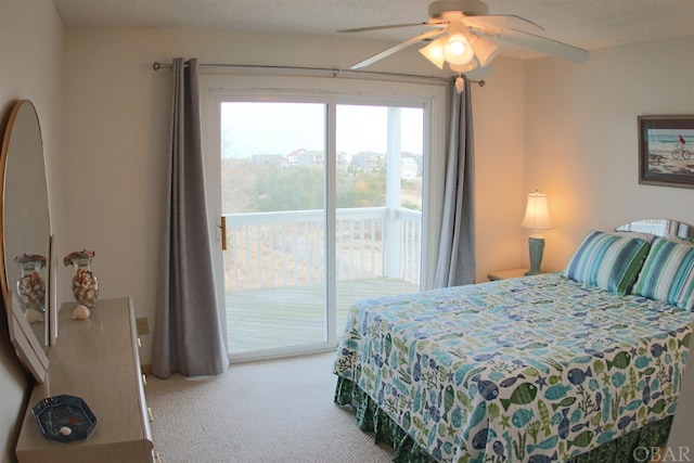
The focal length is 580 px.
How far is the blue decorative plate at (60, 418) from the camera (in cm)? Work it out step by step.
Edge pixels: (34, 418), (96, 418)
Real span: about 17.8 cm
Span in the image = 96 - 34 = 62 px
Distance from the camera = focal length * real span / span in the image = 580 * 17.8 / 62 = 166.5 cm
